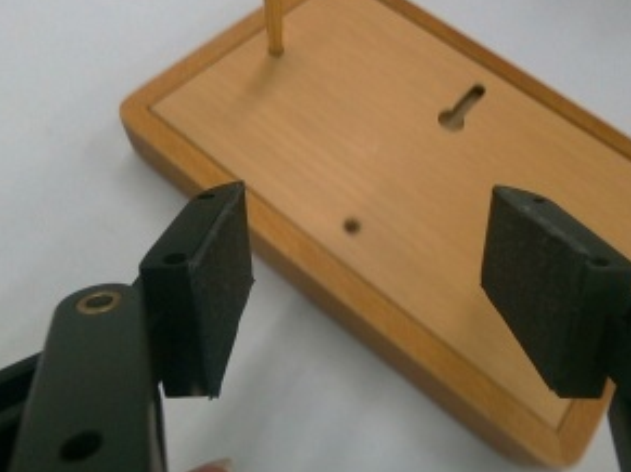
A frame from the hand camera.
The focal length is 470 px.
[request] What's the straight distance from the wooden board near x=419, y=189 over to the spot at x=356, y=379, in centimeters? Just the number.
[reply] 6.3
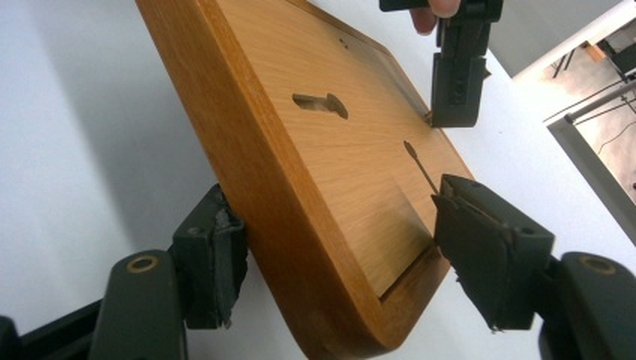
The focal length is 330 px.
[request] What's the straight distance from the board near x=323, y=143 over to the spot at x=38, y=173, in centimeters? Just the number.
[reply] 9.2
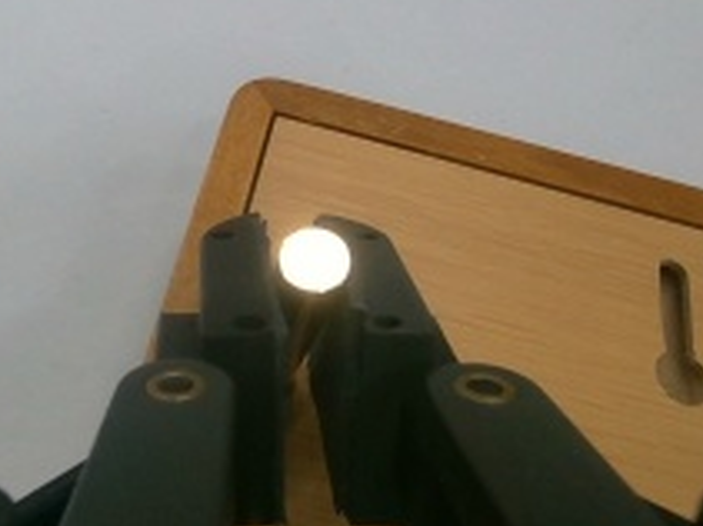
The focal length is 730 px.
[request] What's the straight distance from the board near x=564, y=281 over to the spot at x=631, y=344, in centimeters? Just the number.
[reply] 1.7
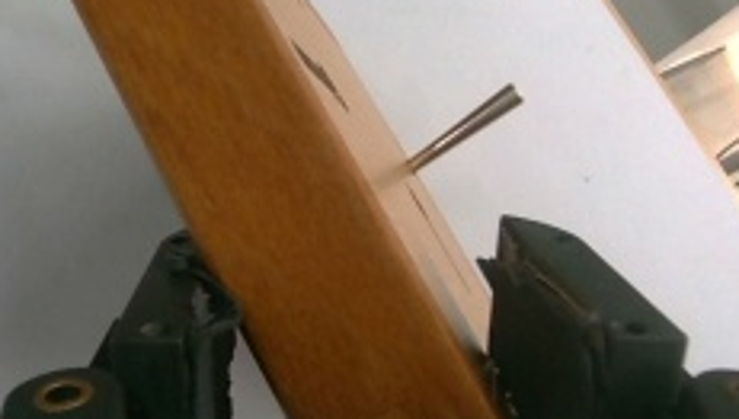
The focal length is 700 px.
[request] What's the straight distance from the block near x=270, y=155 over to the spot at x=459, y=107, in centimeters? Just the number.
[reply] 23.8
